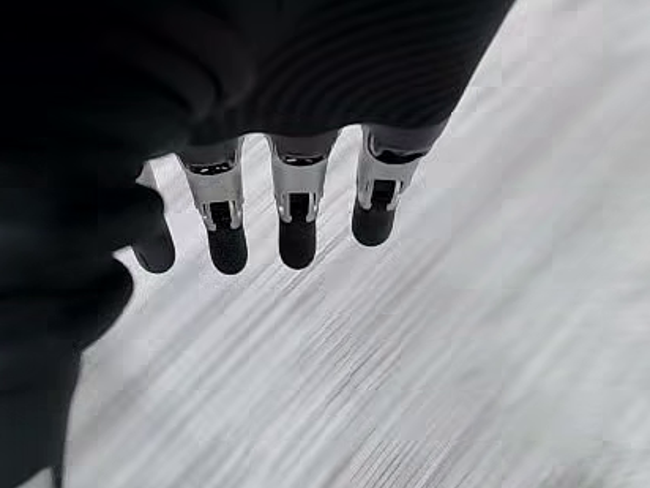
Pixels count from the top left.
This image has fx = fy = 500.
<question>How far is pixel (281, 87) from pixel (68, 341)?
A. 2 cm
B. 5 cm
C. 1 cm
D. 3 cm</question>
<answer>B.</answer>
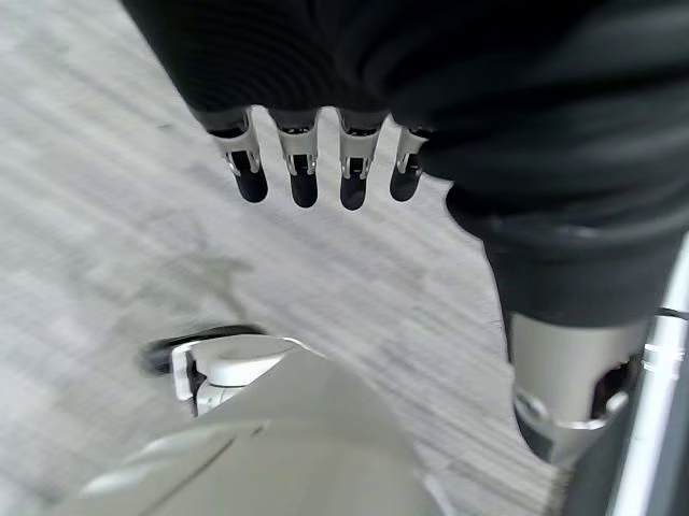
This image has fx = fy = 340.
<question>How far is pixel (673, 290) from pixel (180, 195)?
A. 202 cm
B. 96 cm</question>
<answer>B.</answer>
